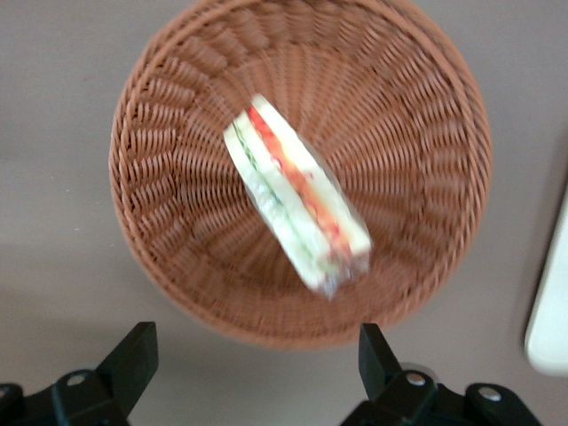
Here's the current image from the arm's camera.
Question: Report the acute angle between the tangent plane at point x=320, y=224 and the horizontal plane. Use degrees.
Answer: About 40 degrees.

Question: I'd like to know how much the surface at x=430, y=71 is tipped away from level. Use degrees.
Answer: About 64 degrees.

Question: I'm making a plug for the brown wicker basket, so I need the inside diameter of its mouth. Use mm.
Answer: About 277 mm.

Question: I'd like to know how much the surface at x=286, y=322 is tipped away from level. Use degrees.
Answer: About 56 degrees.

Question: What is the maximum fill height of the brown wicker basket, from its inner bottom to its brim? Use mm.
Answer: About 43 mm.

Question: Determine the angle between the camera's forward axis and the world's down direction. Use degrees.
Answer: About 16 degrees.

